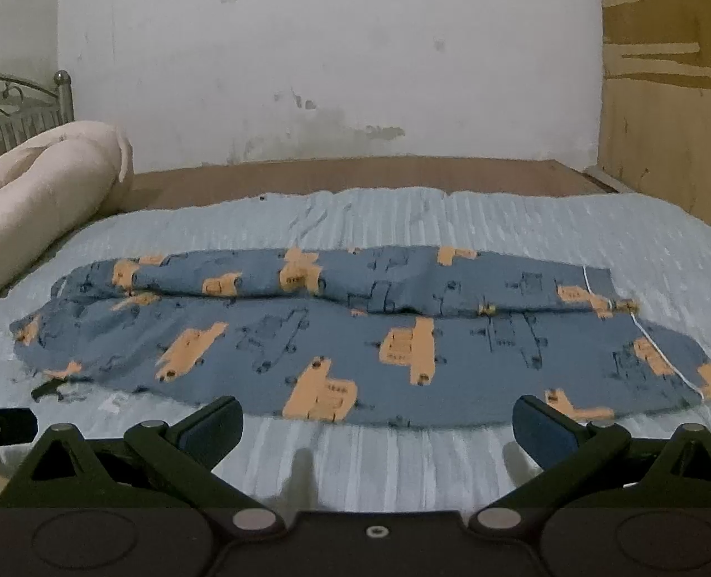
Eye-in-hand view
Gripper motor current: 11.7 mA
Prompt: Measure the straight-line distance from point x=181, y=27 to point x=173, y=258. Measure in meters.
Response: 1.38

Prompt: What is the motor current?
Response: 11.7 mA

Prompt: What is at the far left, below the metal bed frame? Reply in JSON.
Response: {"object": "rolled or folded cream-coloured bedding"}

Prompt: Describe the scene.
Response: A blue-grey garment with orange and dark vehicle-like prints lies spread on a bed, with a white cord at its right end. Behind the bed is a pale wall with stains and worn patches. Black gripper parts are visible along the bottom of the view.

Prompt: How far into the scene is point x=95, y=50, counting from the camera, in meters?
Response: 1.39

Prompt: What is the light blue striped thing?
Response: It is a sheet covering the bed.

